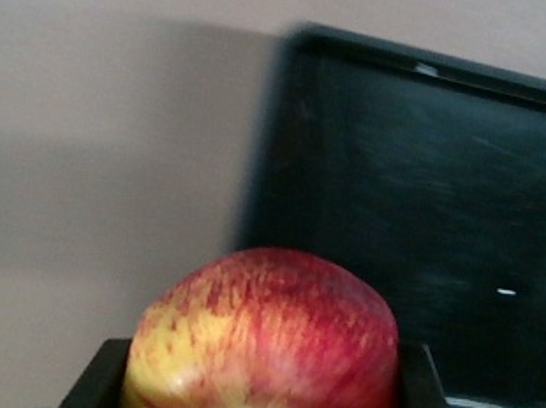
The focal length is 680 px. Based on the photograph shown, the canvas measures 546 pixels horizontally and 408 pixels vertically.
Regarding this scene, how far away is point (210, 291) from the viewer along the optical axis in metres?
0.150

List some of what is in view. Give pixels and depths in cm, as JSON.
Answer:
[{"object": "apple", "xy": [258, 405], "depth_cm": 13.5}]

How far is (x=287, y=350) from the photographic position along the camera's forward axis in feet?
0.447

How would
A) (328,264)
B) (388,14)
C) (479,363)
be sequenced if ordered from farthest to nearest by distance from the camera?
(479,363), (388,14), (328,264)

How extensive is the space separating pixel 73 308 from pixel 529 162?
0.831ft

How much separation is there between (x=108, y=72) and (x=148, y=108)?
0.086 feet

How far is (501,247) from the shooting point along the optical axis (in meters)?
0.366

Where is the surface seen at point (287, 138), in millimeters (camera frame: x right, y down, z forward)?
(8, -34, 348)

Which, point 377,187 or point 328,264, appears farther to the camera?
point 377,187

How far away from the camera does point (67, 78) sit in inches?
13.31

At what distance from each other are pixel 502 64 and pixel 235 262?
0.235 m

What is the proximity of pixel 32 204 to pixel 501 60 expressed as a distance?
252 millimetres

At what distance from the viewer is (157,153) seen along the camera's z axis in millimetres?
350

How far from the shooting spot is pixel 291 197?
0.356 metres

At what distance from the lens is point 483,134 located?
348 millimetres

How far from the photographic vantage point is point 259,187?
0.355 metres

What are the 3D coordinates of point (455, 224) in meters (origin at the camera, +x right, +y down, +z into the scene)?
(0.097, 0.010, 0.362)

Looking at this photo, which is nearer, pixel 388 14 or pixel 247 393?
pixel 247 393
